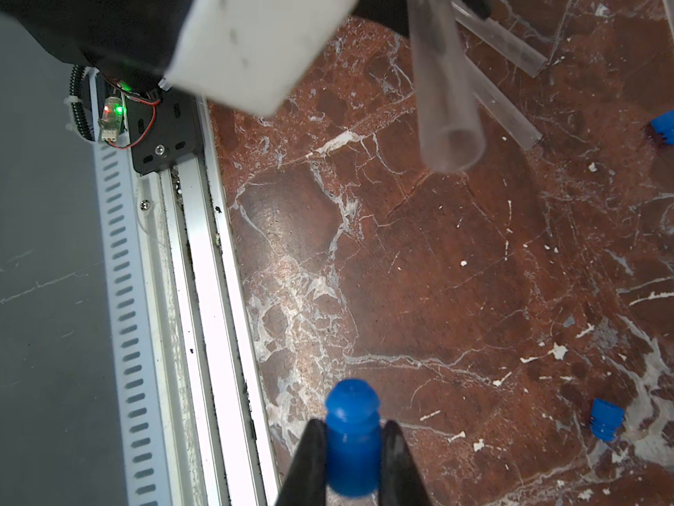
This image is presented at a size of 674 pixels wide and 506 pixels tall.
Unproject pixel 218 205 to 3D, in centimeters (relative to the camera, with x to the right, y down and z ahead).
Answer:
(-10.8, -4.1, 33.0)

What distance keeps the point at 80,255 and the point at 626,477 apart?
1.540ft

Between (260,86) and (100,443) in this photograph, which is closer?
(260,86)

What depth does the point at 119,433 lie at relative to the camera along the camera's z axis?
1.049 ft

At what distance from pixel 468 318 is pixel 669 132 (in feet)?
0.604

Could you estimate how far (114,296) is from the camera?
13.46 inches

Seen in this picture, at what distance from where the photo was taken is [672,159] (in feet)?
0.797

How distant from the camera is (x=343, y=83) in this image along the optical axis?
0.316m

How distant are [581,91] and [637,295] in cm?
14.6

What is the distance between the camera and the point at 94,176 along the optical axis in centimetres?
37.0

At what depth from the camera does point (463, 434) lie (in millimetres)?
255

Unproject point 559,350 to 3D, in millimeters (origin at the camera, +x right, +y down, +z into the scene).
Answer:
(153, 62, 246)

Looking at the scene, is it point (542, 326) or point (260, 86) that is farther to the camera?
point (542, 326)

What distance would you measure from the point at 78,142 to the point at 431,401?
1.371 feet

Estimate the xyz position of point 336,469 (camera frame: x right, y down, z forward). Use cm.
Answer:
(0.0, 4.8, 8.9)

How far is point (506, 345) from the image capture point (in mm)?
255

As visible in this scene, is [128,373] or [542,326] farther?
[128,373]

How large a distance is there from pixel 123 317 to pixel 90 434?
0.094 m

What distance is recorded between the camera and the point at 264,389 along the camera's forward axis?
295mm

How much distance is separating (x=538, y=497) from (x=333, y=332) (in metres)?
0.169

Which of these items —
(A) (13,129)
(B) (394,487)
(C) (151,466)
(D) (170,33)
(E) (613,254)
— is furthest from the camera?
(A) (13,129)

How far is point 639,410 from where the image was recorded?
0.756 ft

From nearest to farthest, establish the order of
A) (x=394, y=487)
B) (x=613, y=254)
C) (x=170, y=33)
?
(x=170, y=33)
(x=394, y=487)
(x=613, y=254)
